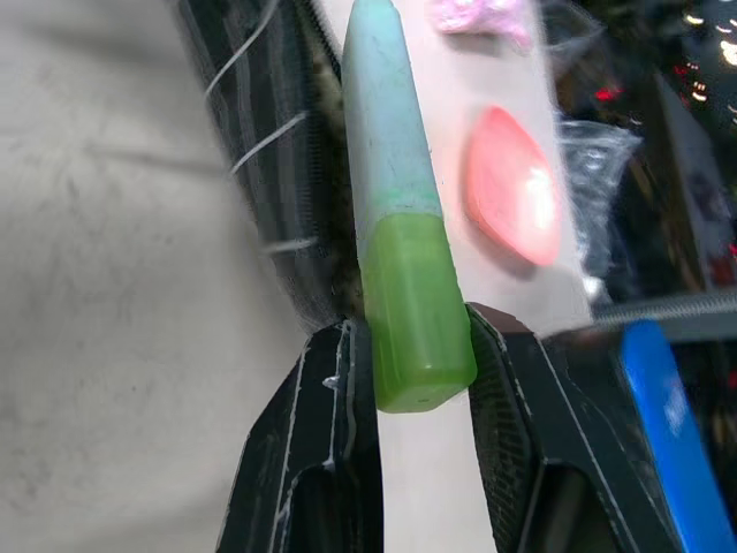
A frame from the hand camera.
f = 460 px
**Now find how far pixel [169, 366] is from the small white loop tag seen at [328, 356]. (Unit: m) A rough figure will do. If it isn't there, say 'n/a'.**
n/a

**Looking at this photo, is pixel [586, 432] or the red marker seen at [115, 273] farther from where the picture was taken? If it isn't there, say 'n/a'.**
n/a

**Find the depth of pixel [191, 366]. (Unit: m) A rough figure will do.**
I'd say 0.22 metres.

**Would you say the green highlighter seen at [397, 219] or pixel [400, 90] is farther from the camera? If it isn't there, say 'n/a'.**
Pixel [400, 90], I'd say.

